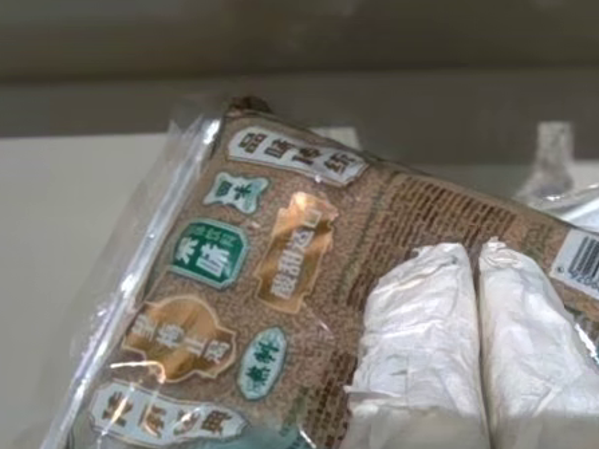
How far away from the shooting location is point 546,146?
0.457 meters

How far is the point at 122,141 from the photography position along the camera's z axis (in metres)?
0.498

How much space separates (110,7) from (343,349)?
0.608ft

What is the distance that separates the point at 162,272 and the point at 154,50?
0.119 metres

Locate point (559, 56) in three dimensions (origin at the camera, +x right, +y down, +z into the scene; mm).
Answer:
(135, -86, 459)

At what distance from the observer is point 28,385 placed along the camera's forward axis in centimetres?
47.1

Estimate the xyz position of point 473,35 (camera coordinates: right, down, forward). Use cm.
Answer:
(8.5, -9.1, 43.6)

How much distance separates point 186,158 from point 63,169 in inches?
2.89

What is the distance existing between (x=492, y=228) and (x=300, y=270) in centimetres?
8.7

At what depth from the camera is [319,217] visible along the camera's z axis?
397mm

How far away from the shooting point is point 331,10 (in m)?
0.414

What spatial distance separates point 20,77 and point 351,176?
215 mm

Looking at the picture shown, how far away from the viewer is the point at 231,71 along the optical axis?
49.1 cm

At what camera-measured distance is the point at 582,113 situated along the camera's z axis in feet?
1.504

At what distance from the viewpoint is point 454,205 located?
0.378 m

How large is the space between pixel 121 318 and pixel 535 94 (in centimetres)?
24.1

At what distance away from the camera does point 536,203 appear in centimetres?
44.9

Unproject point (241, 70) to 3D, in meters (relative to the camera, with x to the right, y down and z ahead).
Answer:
(-0.030, -0.080, 0.491)
